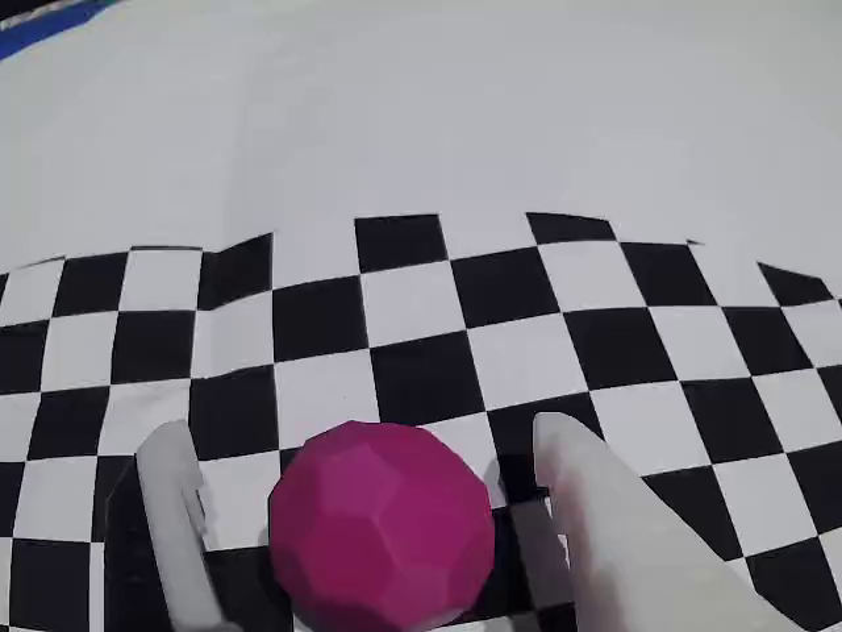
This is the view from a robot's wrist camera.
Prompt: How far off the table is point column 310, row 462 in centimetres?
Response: ~3.0 cm

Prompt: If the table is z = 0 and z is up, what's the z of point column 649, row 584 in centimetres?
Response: ~4.2 cm

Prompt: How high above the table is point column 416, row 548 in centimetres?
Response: ~3.0 cm

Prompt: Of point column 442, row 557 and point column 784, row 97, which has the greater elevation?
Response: Point column 442, row 557

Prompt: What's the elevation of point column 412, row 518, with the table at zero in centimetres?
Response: ~3.2 cm

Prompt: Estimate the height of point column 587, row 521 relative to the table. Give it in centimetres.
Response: ~3.4 cm

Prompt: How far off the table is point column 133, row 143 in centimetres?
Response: ~0.0 cm

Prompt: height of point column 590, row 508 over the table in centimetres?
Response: ~3.4 cm

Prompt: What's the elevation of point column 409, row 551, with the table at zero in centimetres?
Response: ~3.0 cm

